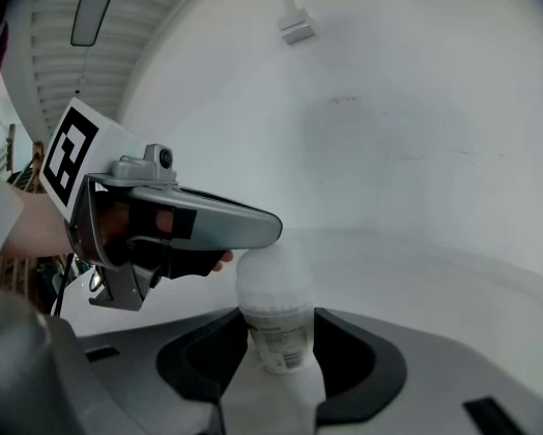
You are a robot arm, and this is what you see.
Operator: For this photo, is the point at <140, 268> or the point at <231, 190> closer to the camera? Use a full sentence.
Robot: Of the point at <231, 190> and the point at <140, 268>, the one nearer the lens is the point at <140, 268>.
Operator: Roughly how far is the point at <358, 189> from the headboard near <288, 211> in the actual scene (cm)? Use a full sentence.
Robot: This image doesn't seem to have a headboard in it.
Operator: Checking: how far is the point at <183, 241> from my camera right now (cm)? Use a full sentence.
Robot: Relative to the camera, the point at <183, 241> sits at a depth of 9 cm.
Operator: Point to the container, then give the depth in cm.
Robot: <277, 319>, 8 cm
